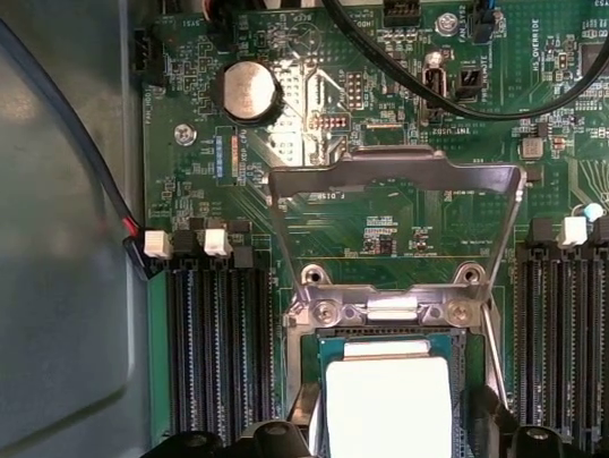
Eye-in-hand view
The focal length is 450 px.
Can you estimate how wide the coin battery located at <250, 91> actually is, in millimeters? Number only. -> 21
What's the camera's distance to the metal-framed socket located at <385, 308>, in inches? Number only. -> 6.0
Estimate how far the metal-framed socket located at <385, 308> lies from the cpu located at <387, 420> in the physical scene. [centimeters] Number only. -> 3.8
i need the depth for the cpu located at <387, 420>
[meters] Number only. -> 0.151
